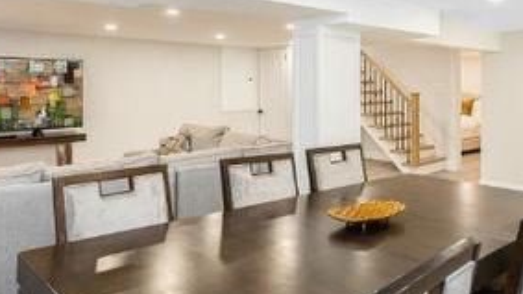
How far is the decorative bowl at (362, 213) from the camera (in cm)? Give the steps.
Edge pixels: (330, 217), (406, 206)
Real size: about 31.2 cm
Size in the image = sqrt((406 - 330)^2 + (217 - 206)^2) = 77 px
Focal length: about 470 px
Depth = focal length * real size / size in the image = 470 * 31.2 / 77 = 190.4 cm
